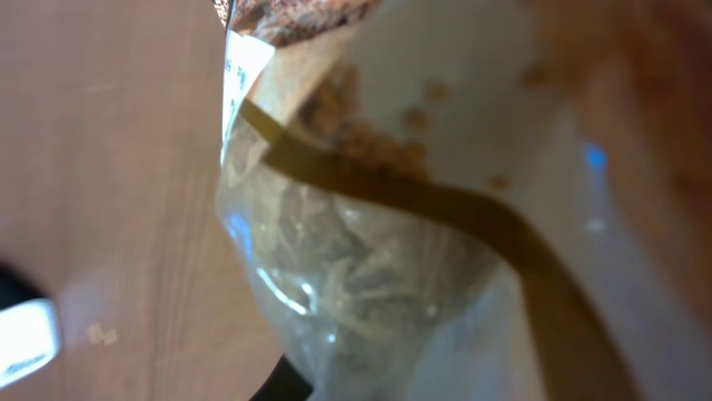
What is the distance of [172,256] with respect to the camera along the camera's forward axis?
8.90 inches

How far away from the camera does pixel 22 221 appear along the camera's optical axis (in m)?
0.303

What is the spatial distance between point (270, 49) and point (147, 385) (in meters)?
0.306

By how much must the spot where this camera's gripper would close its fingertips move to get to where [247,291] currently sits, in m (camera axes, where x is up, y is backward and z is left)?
(-0.018, -0.111, 0.060)

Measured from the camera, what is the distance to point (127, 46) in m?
0.183

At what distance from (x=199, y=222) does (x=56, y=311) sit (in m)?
0.249

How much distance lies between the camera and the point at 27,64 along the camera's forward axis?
225 millimetres

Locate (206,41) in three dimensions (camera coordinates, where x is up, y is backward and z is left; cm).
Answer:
(7.0, -16.1, 6.6)

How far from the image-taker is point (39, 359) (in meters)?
0.345

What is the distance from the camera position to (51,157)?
0.250 metres

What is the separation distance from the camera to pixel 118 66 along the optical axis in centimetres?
19.1

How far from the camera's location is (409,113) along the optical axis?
13.3 cm

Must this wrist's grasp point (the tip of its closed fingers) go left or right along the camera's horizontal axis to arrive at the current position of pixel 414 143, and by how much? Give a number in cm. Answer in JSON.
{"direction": "right", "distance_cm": 2.3}

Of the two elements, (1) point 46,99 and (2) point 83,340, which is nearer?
(1) point 46,99

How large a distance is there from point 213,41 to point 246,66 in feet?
0.086

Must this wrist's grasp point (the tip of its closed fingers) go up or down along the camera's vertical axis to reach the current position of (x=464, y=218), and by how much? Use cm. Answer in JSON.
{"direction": "up", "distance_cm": 2.7}

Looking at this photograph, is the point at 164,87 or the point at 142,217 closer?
the point at 164,87

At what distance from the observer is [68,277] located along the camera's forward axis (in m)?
0.301

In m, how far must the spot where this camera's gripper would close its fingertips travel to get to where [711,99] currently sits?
0.121

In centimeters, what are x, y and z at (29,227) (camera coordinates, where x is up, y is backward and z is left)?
(-2.4, -30.1, 27.2)

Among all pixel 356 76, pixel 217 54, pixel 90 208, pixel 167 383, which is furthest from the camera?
pixel 167 383

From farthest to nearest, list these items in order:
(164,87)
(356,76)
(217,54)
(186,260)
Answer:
1. (186,260)
2. (164,87)
3. (217,54)
4. (356,76)

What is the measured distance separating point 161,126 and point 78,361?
1.008 ft

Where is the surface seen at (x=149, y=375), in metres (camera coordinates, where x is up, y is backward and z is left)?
(-0.146, -0.296, 0.168)

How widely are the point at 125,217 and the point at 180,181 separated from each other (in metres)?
0.068

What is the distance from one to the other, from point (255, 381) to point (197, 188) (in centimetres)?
13.1
